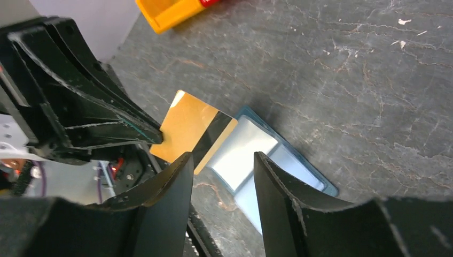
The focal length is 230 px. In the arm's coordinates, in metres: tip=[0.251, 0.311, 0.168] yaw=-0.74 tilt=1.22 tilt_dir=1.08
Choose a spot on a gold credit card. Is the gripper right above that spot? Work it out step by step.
Gold credit card: at (197, 127)
Where the gripper would land: (298, 171)
Gap right in the picture ≈ -0.040 m
Gap up in the picture ≈ 0.030 m
Picture right, in the arm's axes = (cos(yaw), sin(yaw)) = (cos(-0.74), sin(-0.74)) = (0.738, -0.674)
Picture up, in the arm's axes = (-sin(yaw), cos(yaw)) = (0.674, 0.738)
Move = gap right · picture right + gap up · picture up = -0.040 · (0.738, -0.674) + 0.030 · (0.674, 0.738) = (-0.009, 0.049) m
Goal = tip + move = (0.251, 0.311) + (-0.009, 0.049) = (0.242, 0.360) m
Length of the move = √((-0.009)² + 0.049²) = 0.050 m
Lined up (within 0.02 m)? 0.050 ≥ 0.02, so no
